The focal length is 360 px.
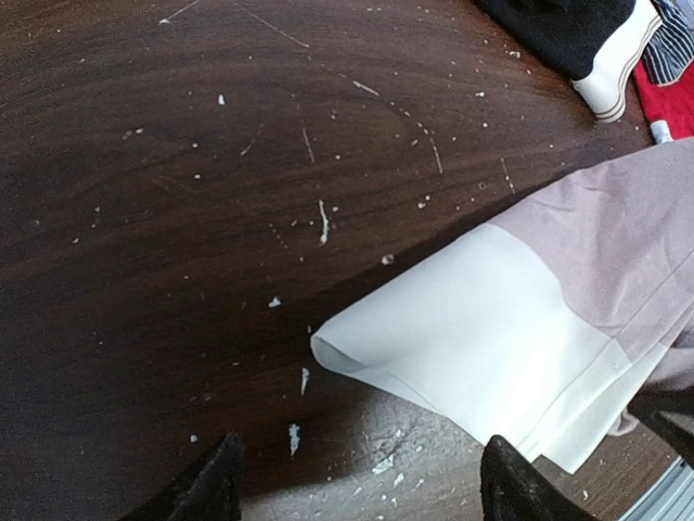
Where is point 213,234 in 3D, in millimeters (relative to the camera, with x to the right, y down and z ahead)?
(-50, -13, 121)

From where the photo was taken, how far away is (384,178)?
141 millimetres

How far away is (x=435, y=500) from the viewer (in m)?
0.133

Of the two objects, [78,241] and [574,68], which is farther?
[574,68]

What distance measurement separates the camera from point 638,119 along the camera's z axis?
0.210 meters

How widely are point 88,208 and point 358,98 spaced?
0.116m

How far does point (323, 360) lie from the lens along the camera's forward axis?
12.3 cm

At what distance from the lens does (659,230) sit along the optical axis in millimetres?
125

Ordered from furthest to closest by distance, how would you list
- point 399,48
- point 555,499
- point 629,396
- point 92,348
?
point 399,48 → point 629,396 → point 92,348 → point 555,499

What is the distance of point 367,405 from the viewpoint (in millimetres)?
130

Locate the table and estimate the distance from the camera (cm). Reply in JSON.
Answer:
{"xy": [196, 163], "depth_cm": 12.1}

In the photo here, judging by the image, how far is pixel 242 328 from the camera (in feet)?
0.395

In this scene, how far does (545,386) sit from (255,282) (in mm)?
136

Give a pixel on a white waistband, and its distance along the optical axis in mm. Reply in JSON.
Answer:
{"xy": [466, 337], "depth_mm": 139}

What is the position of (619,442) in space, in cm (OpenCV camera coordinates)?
(16.5, 10.8, 17.1)

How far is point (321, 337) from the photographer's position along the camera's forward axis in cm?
11.4

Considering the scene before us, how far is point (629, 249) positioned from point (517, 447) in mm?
105

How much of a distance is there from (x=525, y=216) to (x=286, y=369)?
0.115m

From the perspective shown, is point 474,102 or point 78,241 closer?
point 78,241
